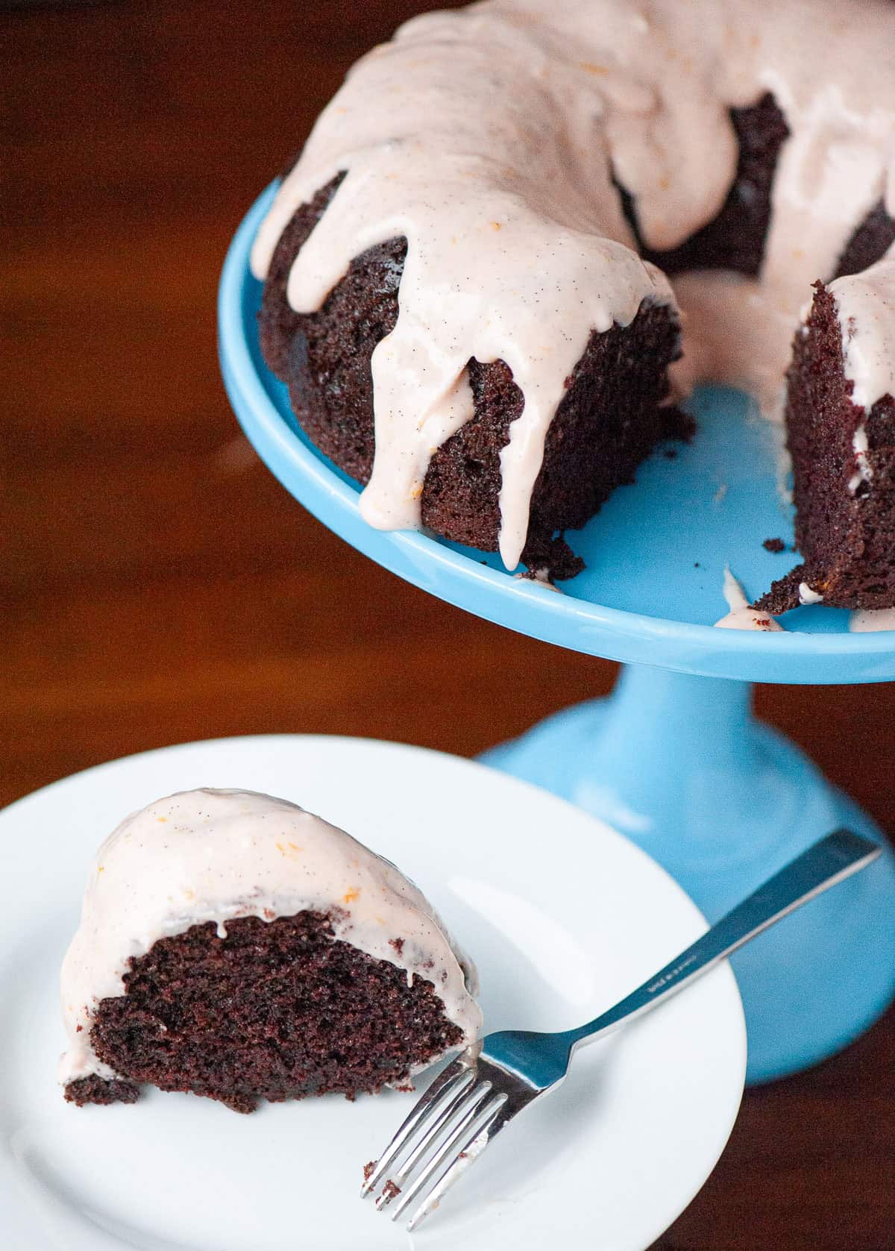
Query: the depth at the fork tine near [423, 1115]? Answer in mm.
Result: 583mm
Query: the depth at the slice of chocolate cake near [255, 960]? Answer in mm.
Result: 586mm
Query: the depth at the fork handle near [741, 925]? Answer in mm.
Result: 636mm
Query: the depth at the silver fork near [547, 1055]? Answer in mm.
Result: 588mm
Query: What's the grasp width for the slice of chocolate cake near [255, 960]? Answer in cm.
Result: 10.0cm
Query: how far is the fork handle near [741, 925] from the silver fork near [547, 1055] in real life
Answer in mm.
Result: 77mm
